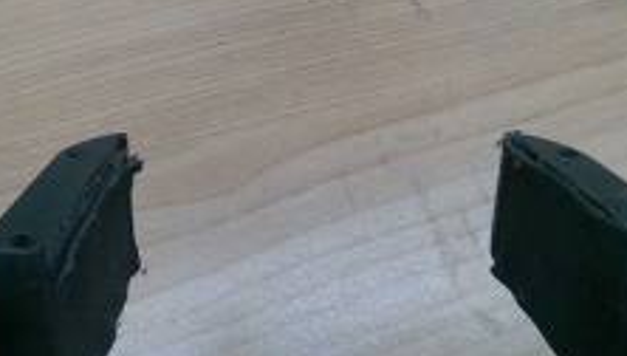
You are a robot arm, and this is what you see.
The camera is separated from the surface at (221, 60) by 19.1 cm.
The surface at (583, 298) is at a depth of 8.5 cm.
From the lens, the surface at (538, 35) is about 19.5 cm away.
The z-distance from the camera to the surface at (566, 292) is 8.9 cm.
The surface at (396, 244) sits 16.8 cm from the camera.
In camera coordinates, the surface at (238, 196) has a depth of 17.3 cm.
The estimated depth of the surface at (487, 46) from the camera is 19.3 cm.
